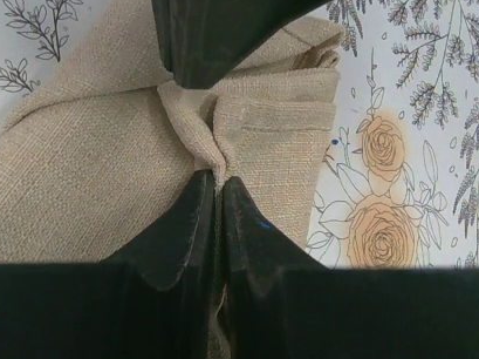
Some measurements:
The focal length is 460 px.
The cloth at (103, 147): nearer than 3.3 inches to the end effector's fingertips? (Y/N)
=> Y
